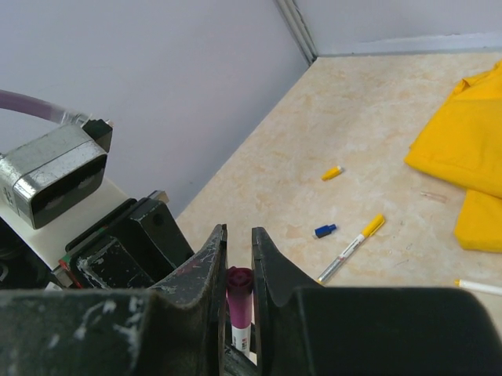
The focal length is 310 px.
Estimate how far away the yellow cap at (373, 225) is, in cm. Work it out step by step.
Actual span ≈ 4.0 cm
Edge pixels: (364, 235), (383, 216)
Span in the image = √((383 - 364)² + (235 - 216)²) = 27 px
Distance from the camera = focal length · actual span / span in the image = 310 · 4.0 / 27 = 45.9 cm
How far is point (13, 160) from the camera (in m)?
0.129
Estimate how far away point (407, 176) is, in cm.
47.6
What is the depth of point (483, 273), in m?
0.347
